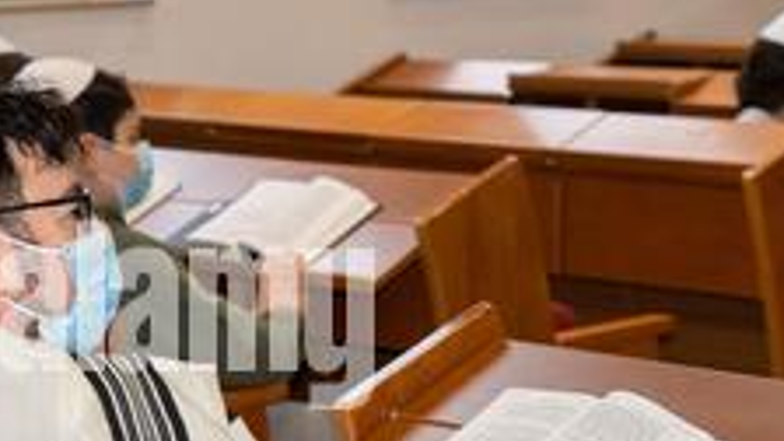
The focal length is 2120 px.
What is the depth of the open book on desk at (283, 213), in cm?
441.6
